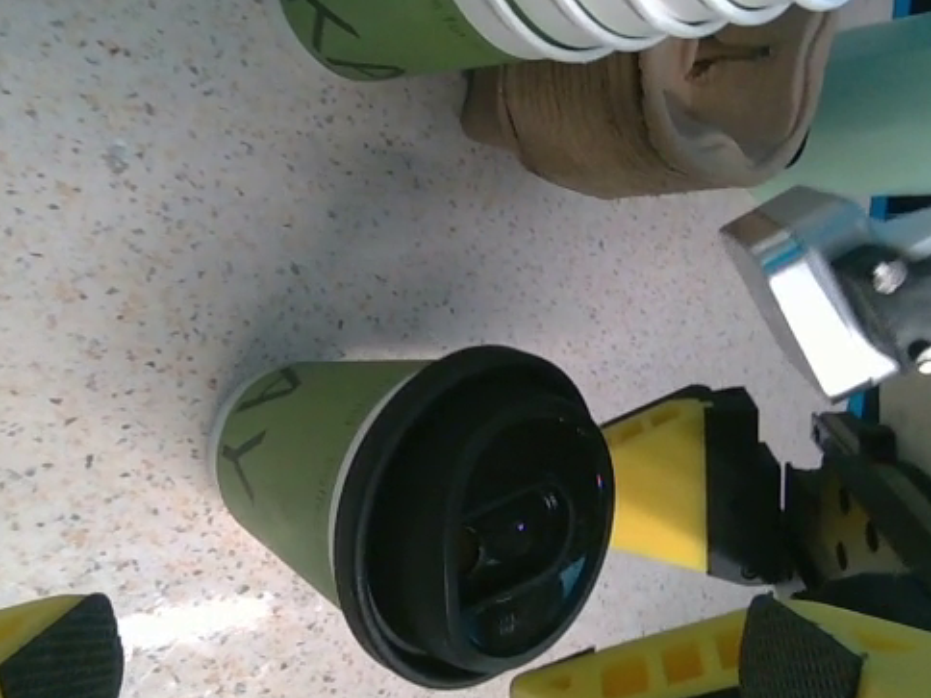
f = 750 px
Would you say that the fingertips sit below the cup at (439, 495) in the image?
Yes.
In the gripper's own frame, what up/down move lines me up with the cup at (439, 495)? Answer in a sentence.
The TCP, moving up or down in the gripper's own frame to center on the cup at (439, 495), needs to go 3.0 cm down.
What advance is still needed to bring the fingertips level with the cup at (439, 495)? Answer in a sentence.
Depth-wise, along the approach, the cup at (439, 495) lies in front of the fingers by 6.8 cm.
